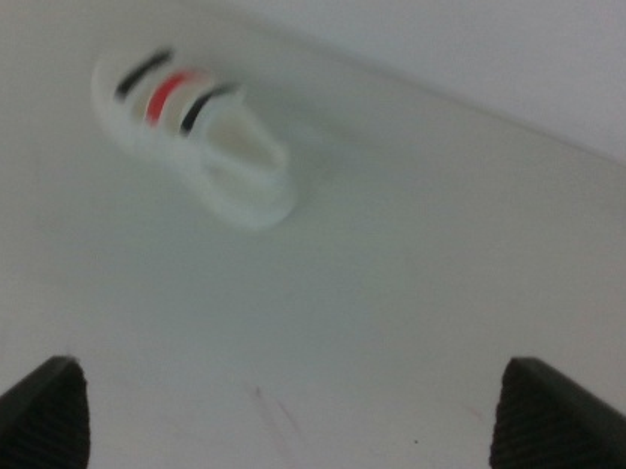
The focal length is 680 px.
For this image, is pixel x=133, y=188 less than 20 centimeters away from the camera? No
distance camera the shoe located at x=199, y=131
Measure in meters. 0.330
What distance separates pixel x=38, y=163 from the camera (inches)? 14.1
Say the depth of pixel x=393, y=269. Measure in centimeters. 39.5
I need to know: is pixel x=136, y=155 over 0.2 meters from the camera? Yes
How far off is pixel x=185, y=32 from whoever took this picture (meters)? 0.416
